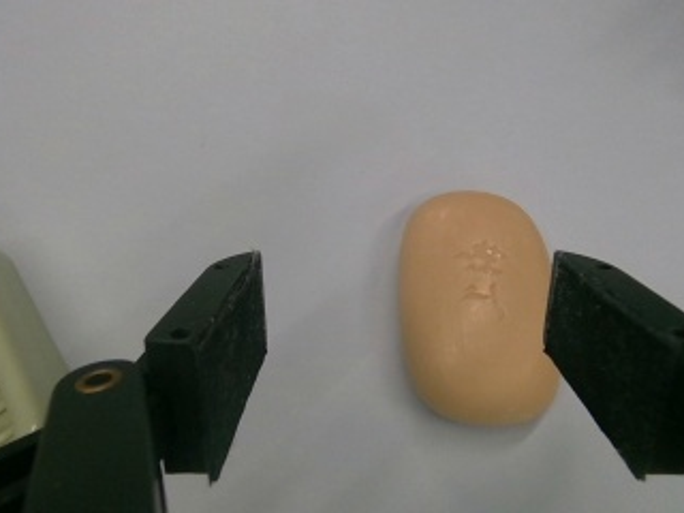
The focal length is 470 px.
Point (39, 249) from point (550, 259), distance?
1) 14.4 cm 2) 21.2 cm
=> 2
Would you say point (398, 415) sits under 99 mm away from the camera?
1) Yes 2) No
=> 2
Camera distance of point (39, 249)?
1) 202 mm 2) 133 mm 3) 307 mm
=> 1
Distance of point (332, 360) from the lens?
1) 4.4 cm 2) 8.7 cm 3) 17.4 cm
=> 3
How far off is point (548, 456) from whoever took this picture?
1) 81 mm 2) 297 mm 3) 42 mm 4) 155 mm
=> 4
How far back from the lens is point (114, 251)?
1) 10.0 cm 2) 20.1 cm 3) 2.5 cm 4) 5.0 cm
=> 2
